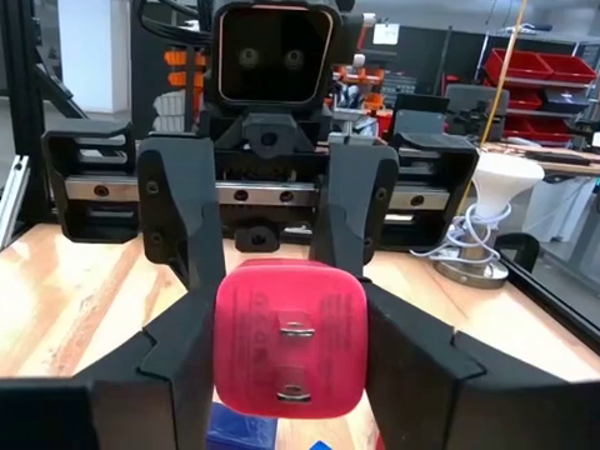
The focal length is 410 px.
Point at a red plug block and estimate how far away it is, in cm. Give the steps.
Position in the image: (289, 319)
Edge pixels: (287, 416), (294, 260)
Apparent size = √((294 − 287)² + (416 − 260)²) = 156 px
True size ≈ 3.4 cm
Depth = focal length × true size ÷ apparent size = 410 × 3.4 ÷ 156 = 8.9 cm
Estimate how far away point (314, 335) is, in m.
0.087
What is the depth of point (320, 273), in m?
0.088
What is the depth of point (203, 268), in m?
0.126
